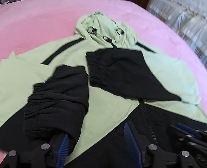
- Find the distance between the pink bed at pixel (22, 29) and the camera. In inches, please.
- about 15.0 in
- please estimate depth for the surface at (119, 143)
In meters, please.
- about 0.182 m
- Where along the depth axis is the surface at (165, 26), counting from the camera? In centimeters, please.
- about 77.5 cm
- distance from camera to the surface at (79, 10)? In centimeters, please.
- about 61.7 cm
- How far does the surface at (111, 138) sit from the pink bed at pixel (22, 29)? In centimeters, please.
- about 53.7 cm
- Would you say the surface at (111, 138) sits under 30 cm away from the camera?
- yes
